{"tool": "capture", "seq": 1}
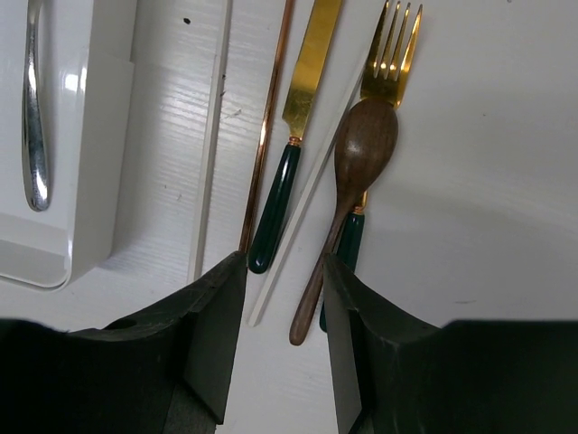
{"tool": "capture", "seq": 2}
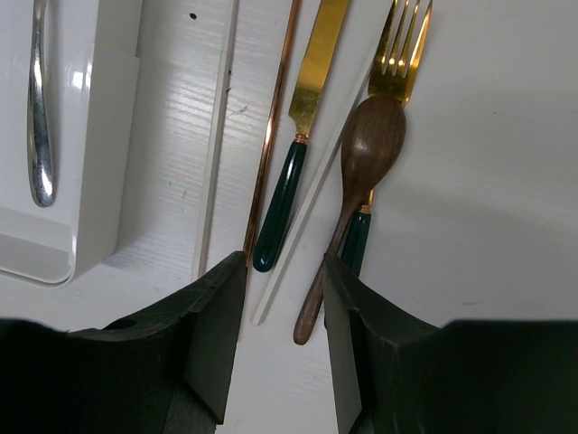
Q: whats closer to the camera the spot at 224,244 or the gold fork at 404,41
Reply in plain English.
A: That would be the gold fork at 404,41.
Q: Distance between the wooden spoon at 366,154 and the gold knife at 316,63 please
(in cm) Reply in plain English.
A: My estimate is 5.6 cm.
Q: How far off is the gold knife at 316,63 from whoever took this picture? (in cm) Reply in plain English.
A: 19.2 cm from the camera.
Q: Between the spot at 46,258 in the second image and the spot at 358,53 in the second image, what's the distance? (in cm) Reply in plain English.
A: Looks like 22.2 cm.
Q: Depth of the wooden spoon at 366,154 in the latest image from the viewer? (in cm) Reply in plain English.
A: Roughly 18.9 cm.
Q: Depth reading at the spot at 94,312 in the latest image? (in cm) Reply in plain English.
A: Roughly 24.8 cm from the viewpoint.
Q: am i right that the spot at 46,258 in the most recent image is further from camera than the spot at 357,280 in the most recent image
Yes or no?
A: yes
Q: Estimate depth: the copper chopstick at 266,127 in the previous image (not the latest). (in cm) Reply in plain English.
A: That's 20.6 cm.
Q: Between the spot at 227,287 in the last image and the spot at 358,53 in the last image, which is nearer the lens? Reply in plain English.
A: Looks like the spot at 227,287 in the last image.
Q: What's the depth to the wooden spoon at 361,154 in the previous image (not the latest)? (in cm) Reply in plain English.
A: Estimated at 19.1 cm.
